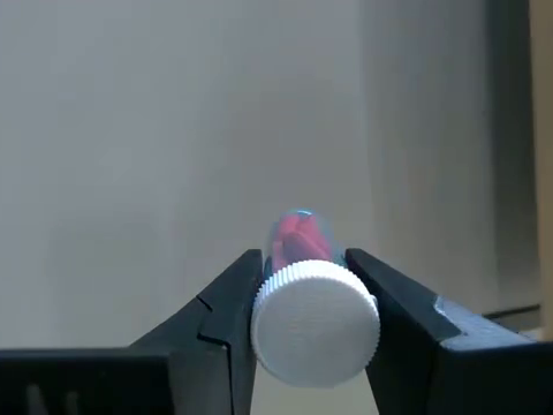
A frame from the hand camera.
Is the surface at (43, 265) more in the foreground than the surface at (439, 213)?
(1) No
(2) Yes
(2) Yes
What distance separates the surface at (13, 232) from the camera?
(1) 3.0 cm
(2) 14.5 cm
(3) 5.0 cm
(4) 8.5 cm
(2) 14.5 cm
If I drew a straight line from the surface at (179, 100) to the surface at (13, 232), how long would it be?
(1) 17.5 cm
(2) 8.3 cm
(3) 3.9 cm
(2) 8.3 cm
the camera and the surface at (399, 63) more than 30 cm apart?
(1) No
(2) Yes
(1) No
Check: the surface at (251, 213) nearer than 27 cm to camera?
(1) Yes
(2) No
(1) Yes
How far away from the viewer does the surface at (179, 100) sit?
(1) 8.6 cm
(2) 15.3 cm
(2) 15.3 cm
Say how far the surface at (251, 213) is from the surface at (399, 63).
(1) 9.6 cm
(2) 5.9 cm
(1) 9.6 cm
